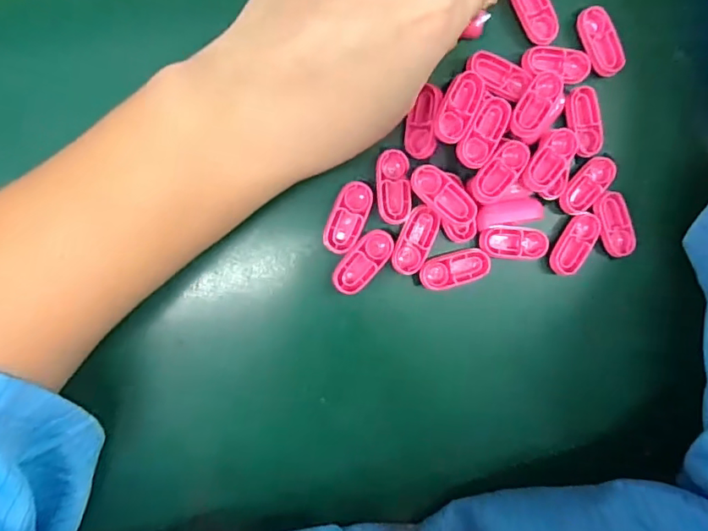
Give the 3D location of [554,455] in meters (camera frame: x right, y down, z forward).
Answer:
(0.109, 0.102, 0.265)

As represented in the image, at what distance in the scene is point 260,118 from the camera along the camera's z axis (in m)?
0.175

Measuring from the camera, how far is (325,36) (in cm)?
17.0

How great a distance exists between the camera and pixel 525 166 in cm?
23.1

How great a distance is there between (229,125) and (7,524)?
148mm

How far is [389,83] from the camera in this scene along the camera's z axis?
0.596 feet

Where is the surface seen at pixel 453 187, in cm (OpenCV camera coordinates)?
(4.7, -3.6, 23.0)

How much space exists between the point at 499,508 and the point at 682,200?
0.185 metres

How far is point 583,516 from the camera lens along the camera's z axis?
0.674 feet

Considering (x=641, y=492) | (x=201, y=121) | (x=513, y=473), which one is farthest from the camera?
(x=513, y=473)

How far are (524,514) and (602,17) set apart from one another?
0.238 meters

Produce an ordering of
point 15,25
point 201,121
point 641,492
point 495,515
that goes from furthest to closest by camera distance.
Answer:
point 15,25
point 495,515
point 641,492
point 201,121

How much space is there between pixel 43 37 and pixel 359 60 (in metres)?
0.266

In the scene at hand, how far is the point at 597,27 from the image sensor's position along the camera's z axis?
23.8cm

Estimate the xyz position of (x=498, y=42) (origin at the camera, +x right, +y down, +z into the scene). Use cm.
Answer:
(7.4, -11.2, 24.8)

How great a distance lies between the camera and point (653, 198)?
0.268 metres

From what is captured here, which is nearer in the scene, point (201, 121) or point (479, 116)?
point (201, 121)

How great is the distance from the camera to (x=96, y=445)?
0.233m

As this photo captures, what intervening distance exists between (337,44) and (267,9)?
0.027 metres

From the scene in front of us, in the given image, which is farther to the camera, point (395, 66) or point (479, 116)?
point (479, 116)

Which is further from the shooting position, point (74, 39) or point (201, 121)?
point (74, 39)

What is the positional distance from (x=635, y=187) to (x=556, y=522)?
0.603 ft

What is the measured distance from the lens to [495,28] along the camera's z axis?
24.8 cm
